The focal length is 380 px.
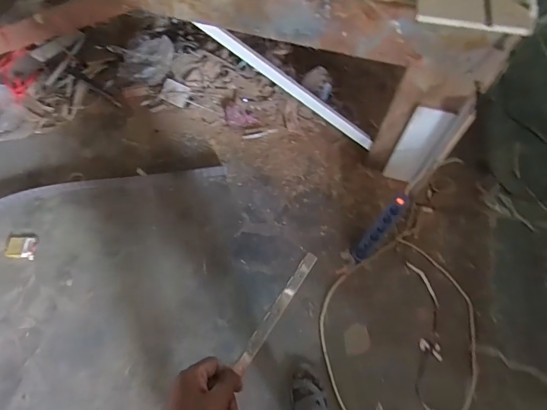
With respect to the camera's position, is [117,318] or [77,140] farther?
[77,140]

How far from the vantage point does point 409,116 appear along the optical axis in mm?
1417

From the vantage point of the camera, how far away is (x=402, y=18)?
109.5 cm

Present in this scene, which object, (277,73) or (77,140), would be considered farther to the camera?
(77,140)

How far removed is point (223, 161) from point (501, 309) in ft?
4.17

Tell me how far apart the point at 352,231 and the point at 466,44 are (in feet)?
2.73

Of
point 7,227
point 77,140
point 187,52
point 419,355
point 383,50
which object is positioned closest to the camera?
point 383,50

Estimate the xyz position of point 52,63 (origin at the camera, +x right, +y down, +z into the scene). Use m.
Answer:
(-1.146, -0.737, 1.905)

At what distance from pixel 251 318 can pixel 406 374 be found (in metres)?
0.56

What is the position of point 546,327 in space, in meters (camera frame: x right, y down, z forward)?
(1.019, 0.455, 1.506)

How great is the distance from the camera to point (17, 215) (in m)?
1.55

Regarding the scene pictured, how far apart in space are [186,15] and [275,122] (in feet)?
2.20

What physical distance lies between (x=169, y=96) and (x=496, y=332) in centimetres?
173.4

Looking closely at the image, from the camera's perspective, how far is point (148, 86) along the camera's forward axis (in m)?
1.91

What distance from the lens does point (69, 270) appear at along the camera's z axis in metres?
1.46

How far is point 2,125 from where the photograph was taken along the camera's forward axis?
180.4cm

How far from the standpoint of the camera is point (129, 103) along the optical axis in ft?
6.17

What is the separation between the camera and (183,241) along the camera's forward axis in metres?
1.56

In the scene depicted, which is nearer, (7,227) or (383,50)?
(383,50)

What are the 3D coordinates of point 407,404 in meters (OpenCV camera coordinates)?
(0.438, 0.652, 1.314)

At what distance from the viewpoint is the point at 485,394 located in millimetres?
1383

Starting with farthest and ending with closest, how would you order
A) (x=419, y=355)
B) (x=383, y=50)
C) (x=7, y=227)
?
(x=7, y=227), (x=419, y=355), (x=383, y=50)

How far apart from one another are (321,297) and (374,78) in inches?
48.86
